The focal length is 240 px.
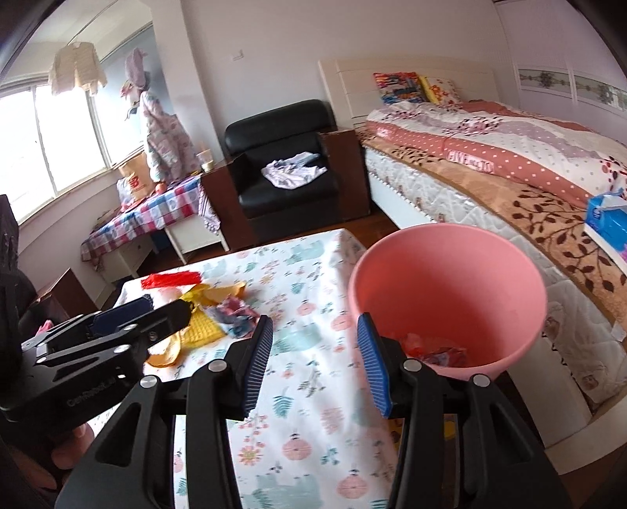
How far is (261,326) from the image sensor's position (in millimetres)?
109

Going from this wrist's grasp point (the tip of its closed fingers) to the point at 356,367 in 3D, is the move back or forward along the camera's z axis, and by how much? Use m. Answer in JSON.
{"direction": "forward", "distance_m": 0.073}

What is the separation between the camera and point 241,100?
1.572 m

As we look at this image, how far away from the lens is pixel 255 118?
1575 millimetres

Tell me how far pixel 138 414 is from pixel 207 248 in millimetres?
1767

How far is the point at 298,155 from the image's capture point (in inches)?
62.06

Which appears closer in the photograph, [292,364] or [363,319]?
[363,319]

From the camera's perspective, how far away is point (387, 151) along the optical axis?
91.0 cm

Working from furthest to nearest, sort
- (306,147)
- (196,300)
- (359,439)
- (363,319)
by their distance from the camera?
(306,147), (196,300), (359,439), (363,319)

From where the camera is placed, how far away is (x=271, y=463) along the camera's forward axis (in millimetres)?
144

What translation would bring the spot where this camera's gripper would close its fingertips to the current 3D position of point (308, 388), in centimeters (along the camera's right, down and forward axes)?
(-0.7, 8.5, 7.3)

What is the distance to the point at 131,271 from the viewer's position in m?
1.511

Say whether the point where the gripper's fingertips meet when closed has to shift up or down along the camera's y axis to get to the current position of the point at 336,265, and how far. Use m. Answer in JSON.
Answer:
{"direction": "up", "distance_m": 0.027}

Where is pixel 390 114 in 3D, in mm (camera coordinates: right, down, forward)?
(435, -834, 1171)

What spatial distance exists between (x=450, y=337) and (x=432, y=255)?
0.561ft

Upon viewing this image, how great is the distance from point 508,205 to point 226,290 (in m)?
0.546

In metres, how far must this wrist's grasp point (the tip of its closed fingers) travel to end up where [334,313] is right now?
0.141

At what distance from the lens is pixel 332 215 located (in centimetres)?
141.0

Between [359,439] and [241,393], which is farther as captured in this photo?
[359,439]

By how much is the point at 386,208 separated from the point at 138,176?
1747mm

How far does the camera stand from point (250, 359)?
0.277 feet

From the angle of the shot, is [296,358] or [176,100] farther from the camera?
[176,100]

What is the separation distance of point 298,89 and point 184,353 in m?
1.964

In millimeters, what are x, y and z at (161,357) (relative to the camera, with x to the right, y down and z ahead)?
(-207, 134, 258)

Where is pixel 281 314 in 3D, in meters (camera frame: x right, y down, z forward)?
(-0.042, 0.071, 0.293)

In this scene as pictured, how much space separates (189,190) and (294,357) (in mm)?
1355

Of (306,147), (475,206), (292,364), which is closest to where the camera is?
(292,364)
